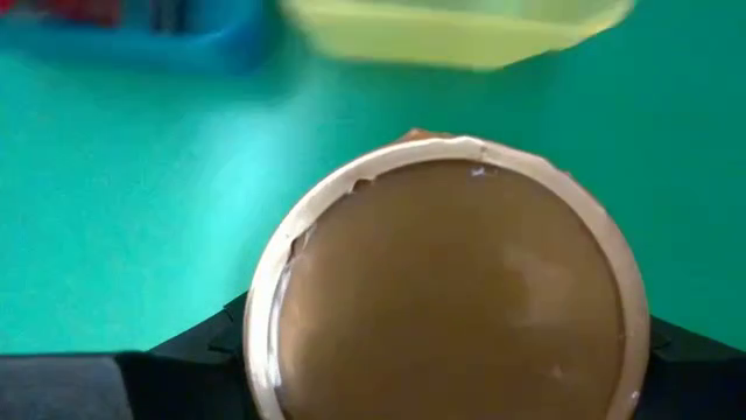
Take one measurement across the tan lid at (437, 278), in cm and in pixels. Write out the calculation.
Real span ≈ 5.9 cm
Endpoints: (254, 278), (639, 278)
Span in pixels = 639 − 254 = 385 px
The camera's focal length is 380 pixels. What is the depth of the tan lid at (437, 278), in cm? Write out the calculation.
Distance from the camera = focal length × real span / span in pixels = 380 × 5.9 / 385 = 5.8 cm
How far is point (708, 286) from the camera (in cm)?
23.0
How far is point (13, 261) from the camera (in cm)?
17.5
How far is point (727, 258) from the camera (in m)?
0.230
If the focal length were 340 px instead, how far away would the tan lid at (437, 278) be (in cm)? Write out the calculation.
Distance from the camera = focal length × real span / span in pixels = 340 × 5.9 / 385 = 5.2 cm
